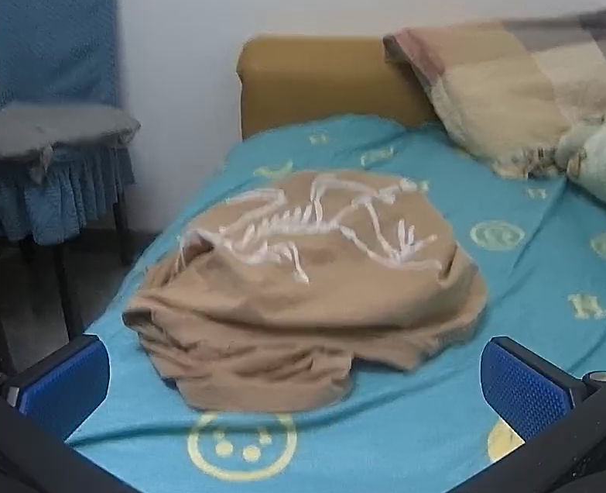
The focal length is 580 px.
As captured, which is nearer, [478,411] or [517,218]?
[478,411]

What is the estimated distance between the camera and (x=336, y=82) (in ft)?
3.88

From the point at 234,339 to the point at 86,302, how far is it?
3.314ft

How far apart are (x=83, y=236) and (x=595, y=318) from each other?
4.484ft

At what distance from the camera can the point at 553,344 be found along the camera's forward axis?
0.49 metres

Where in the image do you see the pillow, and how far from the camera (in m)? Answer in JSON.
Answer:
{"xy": [540, 82], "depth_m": 1.011}

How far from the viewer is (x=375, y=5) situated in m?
1.24

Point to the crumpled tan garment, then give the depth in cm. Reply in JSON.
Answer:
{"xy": [308, 284], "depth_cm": 47.5}

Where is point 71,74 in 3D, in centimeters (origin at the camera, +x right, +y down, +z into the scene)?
(-57.7, -42.1, 130.6)

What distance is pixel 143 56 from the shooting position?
53.08 inches

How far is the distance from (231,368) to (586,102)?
2.996ft

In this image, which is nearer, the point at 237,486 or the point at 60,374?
the point at 60,374

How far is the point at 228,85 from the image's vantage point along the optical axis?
53.27 inches

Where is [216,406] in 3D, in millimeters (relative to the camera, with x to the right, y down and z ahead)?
(-63, 118, 411)

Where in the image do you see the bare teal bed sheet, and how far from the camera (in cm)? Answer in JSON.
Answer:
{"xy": [548, 284], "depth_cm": 59.5}

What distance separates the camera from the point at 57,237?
3.464 ft

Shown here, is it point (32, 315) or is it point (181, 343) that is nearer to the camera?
point (181, 343)

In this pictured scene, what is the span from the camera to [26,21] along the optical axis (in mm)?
1259

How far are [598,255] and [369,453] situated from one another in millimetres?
479

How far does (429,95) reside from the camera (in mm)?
1081
